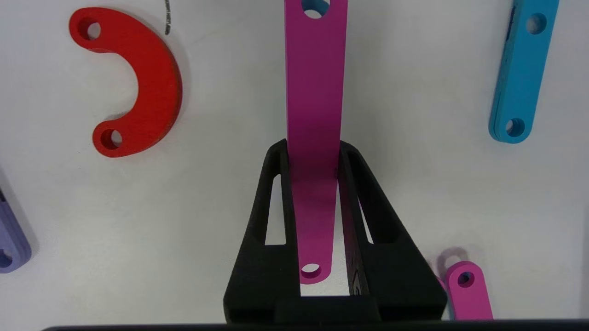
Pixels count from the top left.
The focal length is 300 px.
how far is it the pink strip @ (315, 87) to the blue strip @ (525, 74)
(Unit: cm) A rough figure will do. 12
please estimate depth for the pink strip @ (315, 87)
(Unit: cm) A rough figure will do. 11
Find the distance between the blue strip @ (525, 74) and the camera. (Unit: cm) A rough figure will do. 15
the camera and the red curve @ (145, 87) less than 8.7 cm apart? No
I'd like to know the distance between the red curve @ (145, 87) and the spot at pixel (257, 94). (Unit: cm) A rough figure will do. 5
